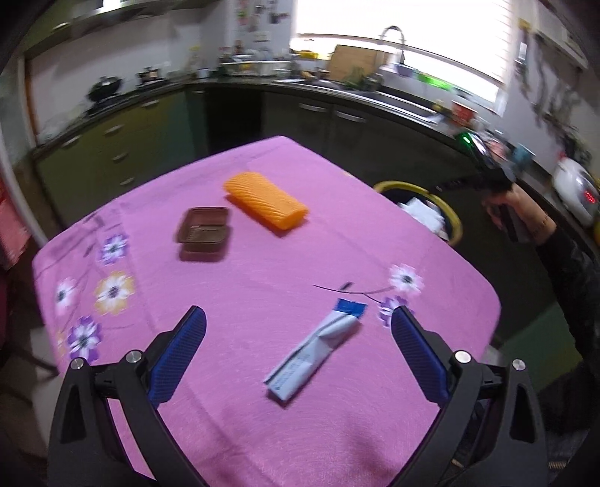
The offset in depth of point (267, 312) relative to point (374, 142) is -552 millimetres.
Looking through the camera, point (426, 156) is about 683 millimetres away.
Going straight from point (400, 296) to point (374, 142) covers 722 millimetres.
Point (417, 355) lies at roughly 81 millimetres from the camera.
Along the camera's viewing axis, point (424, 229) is 354 millimetres out.
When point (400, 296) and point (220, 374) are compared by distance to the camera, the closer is point (220, 374).
